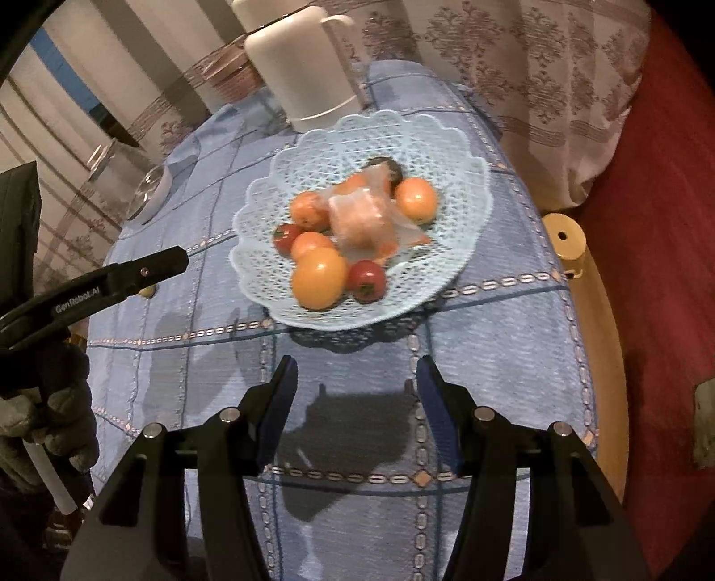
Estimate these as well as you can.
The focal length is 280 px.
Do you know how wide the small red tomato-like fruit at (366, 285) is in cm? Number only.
2.7
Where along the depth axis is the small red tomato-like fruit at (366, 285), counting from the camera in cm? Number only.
18.6
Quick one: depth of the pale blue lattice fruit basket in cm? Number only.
21.9
